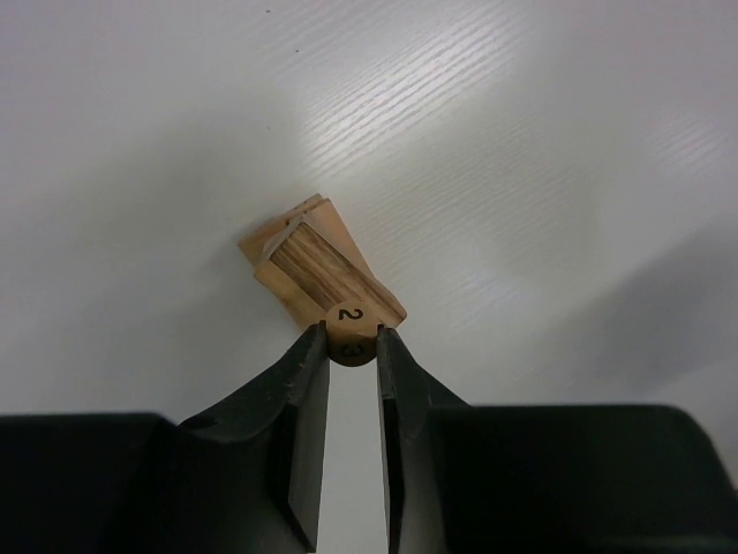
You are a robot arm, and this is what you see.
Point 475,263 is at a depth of 0.288 m.
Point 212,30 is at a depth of 0.226 m.
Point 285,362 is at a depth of 0.105 m.
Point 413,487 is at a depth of 0.030 m.
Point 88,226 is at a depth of 0.240 m.
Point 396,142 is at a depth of 0.258 m.
